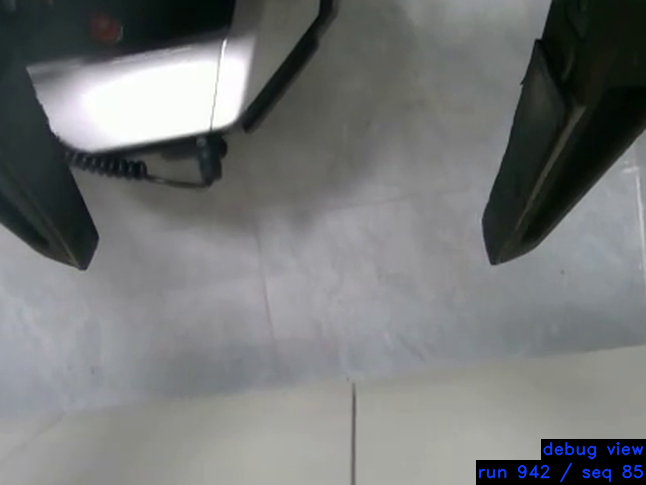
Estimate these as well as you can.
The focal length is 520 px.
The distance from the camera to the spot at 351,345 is 0.78 m.
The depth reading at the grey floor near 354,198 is 0.77 m.
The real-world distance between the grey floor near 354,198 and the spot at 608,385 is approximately 0.40 m.
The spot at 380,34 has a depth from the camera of 0.75 m.
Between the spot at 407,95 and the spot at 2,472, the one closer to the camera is the spot at 2,472.
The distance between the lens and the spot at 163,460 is 0.51 m.
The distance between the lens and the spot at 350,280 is 0.78 m.
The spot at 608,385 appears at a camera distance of 0.50 m.
